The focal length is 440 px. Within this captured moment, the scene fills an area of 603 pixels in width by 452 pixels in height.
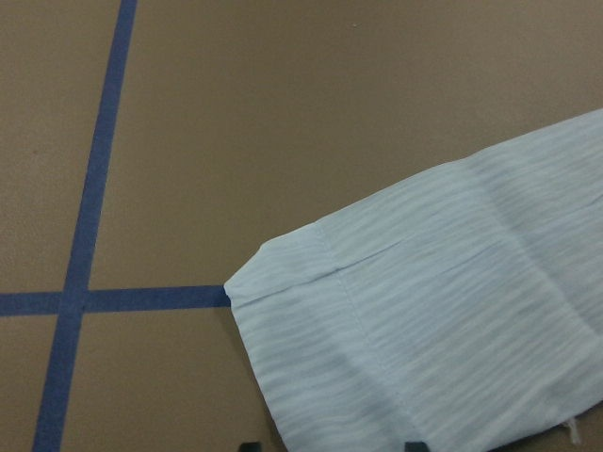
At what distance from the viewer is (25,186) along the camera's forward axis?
20.6 cm

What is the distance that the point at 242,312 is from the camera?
181 mm

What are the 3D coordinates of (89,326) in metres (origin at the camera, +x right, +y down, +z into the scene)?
(-0.086, 0.040, 0.178)

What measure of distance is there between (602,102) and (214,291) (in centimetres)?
24.2

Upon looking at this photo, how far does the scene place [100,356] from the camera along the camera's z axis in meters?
0.17

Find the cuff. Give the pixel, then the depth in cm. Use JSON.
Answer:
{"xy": [396, 330], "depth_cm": 18.2}

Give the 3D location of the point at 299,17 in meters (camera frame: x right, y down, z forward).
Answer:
(-0.002, -0.131, 0.272)

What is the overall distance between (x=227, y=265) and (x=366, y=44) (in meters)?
0.16

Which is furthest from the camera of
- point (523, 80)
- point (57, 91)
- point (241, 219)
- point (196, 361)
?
point (523, 80)

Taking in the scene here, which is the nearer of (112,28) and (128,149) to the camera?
(128,149)

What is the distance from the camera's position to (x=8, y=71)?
0.24 meters

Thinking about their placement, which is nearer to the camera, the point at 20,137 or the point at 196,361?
the point at 196,361

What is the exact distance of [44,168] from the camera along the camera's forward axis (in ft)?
0.69

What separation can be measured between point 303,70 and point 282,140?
0.05 metres

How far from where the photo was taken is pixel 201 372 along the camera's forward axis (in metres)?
0.17

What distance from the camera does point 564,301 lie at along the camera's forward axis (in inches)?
7.54

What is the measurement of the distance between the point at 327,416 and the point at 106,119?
18.0 centimetres

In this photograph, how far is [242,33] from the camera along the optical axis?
0.26 m
